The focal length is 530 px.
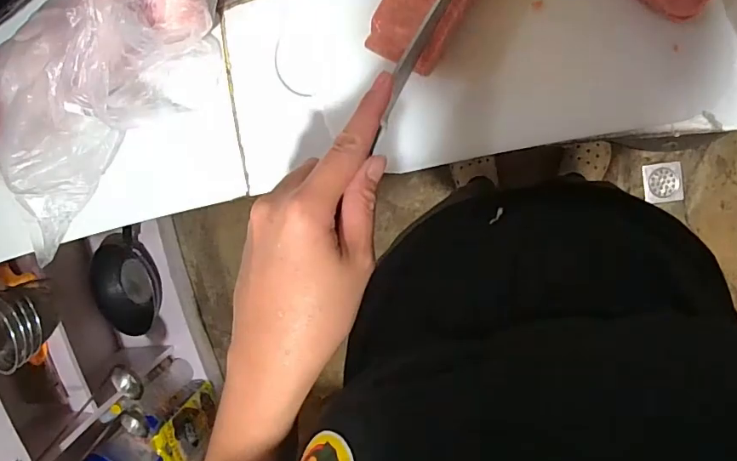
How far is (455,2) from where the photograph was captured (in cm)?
27.3

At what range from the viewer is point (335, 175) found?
25.4cm

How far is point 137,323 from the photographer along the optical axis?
149.7 cm

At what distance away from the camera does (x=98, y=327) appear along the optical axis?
1482mm

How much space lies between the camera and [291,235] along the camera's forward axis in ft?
0.81

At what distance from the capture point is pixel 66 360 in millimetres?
1111

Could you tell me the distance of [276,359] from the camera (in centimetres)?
25.5

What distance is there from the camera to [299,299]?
24.8 centimetres
